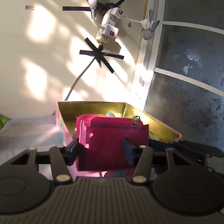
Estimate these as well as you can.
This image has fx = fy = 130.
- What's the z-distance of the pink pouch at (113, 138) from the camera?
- 137 mm.
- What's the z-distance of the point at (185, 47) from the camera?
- 493 mm.
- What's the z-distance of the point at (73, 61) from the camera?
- 440 mm.
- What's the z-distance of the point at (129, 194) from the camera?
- 50 mm.
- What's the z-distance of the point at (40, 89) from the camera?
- 402 mm.
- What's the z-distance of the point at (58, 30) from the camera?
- 351 mm.
